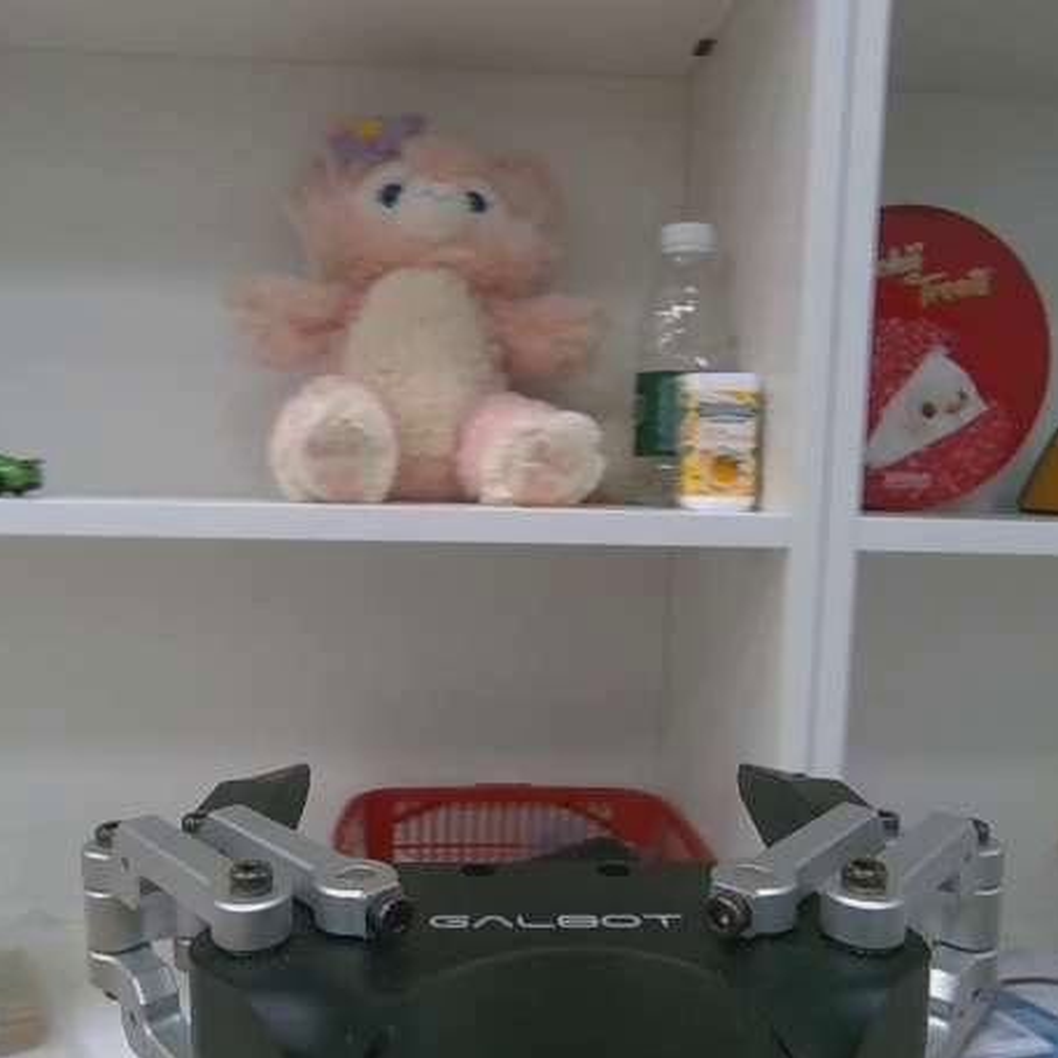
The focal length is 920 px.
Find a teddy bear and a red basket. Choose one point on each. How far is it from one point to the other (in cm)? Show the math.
Teddy bear: at (420, 327), depth: about 58.4 cm
Red basket: at (471, 821), depth: about 73.5 cm
Offset across the image: about 35.7 cm
Depth offset = 73.5 - 58.4 = 15.1 cm
Distance = sqrt(offset across the image^2 + depth offset^2) = sqrt(35.7^2 + 15.1^2) = 38.8 cm
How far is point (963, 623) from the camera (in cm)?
75.6
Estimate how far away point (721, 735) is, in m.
0.602
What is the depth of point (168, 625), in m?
0.714
